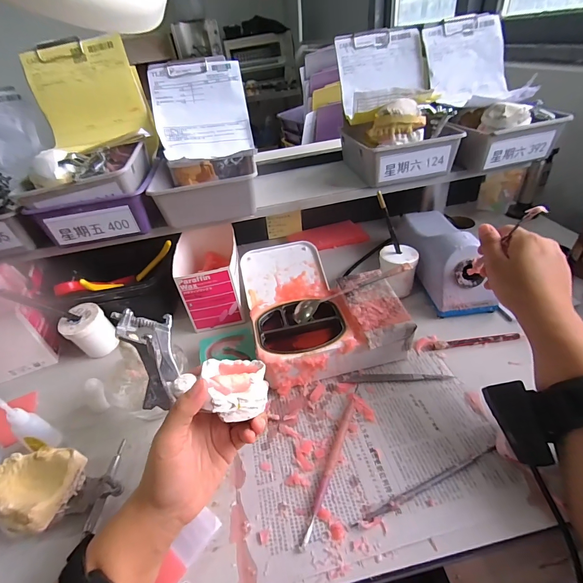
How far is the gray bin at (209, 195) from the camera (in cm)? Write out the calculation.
Opposite edges: (146, 191), (256, 205)
Physical size parallel to the image plane ≈ 17.2 cm
Apparent size = √((256 − 146)² + (205 − 191)²) = 111 px
Focal length ≈ 330 px
Depth = focal length × physical size ÷ apparent size = 330 × 17.2 ÷ 111 = 51.1 cm
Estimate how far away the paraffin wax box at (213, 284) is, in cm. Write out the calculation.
Opposite edges: (198, 228), (218, 328)
Physical size parallel to the image plane ≈ 16.8 cm
Apparent size = √((218 − 198)² + (328 − 228)²) = 102 px
Depth = focal length × physical size ÷ apparent size = 330 × 16.8 ÷ 102 = 54.4 cm
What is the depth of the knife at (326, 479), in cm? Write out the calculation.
Opposite edges: (354, 395), (300, 548)
Physical size parallel to the image plane ≈ 16.5 cm
Apparent size = √((354 − 300)² + (548 − 395)²) = 162 px
Depth = focal length × physical size ÷ apparent size = 330 × 16.5 ÷ 162 = 33.6 cm
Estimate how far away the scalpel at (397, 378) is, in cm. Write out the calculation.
Opposite edges: (341, 378), (453, 377)
Physical size parallel to the image plane ≈ 13.7 cm
Apparent size = √((453 − 341)² + (378 − 377)²) = 112 px
Depth = focal length × physical size ÷ apparent size = 330 × 13.7 ÷ 112 = 40.4 cm
